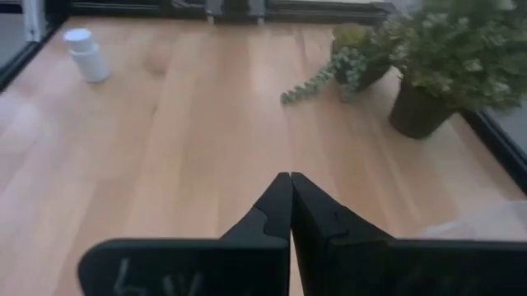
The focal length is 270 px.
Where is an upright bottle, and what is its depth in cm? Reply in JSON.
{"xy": [86, 53], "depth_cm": 39.0}
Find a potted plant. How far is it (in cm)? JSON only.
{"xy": [449, 57], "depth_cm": 25.8}
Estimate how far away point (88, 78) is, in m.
0.419
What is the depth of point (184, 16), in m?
0.573
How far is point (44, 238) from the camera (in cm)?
26.5
